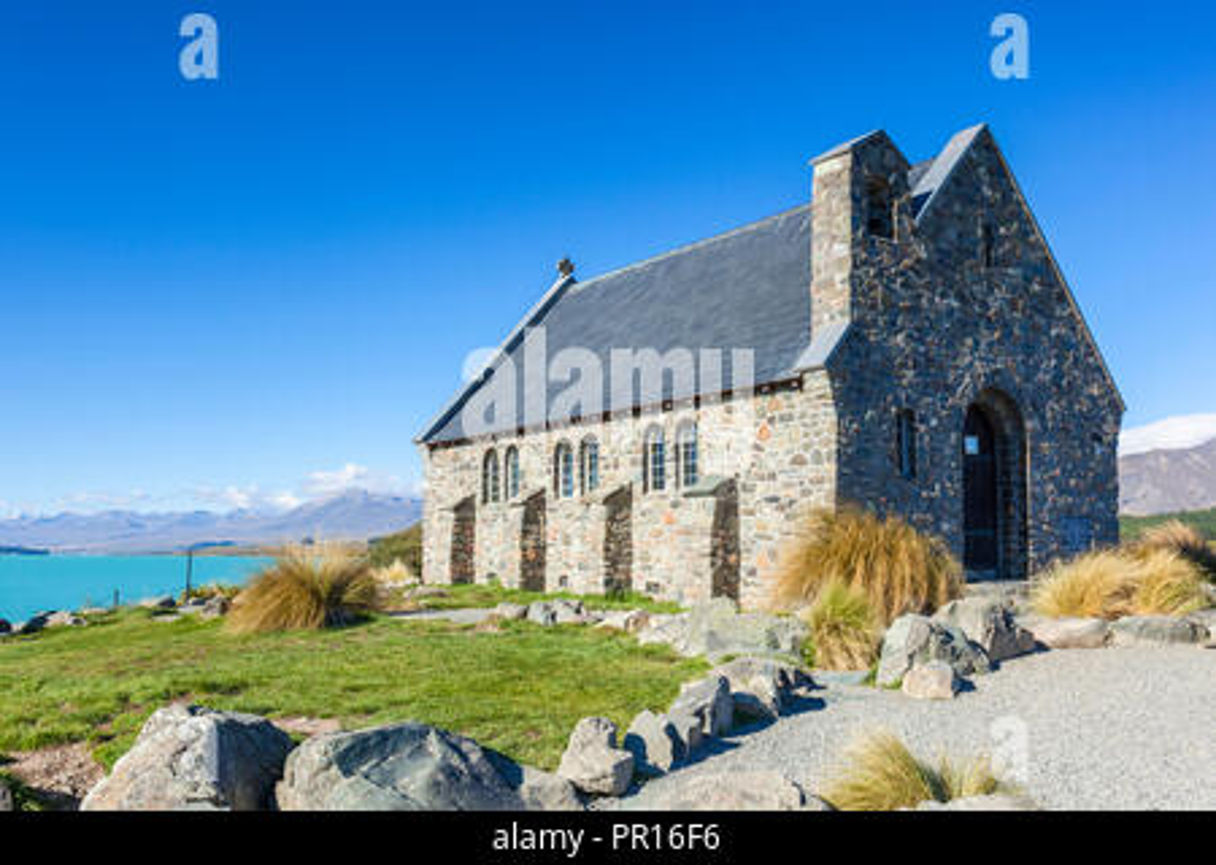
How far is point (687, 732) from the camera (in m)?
6.420
